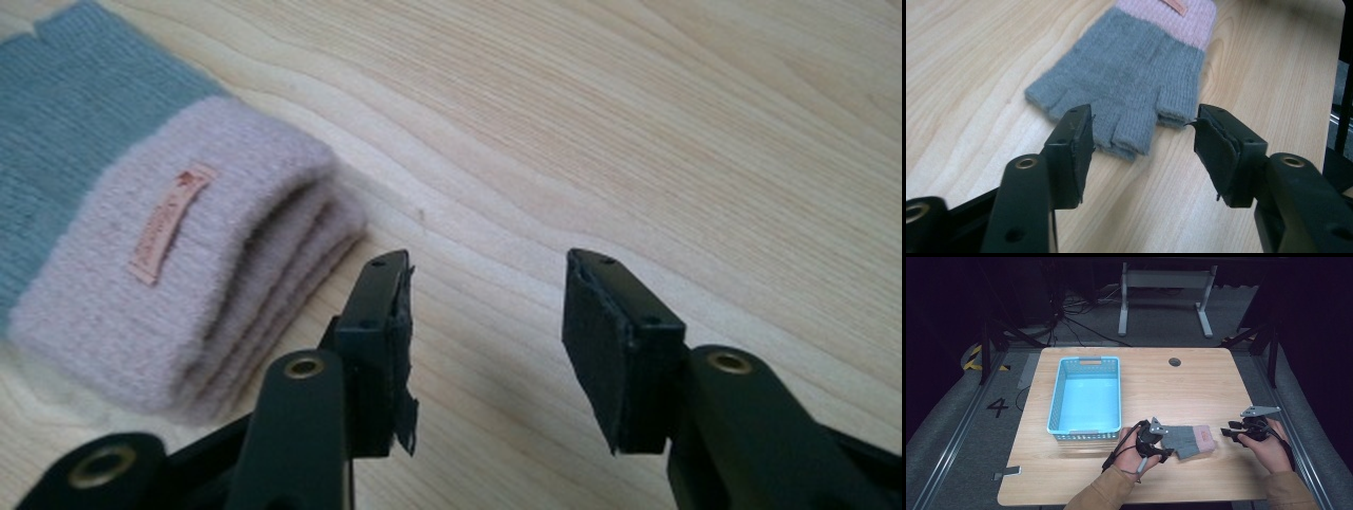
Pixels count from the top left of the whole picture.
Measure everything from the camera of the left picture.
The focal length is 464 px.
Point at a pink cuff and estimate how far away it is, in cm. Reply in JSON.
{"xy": [160, 265], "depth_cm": 11.0}
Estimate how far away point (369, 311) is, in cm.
7.6
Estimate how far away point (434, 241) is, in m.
0.150
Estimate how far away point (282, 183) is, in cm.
11.5
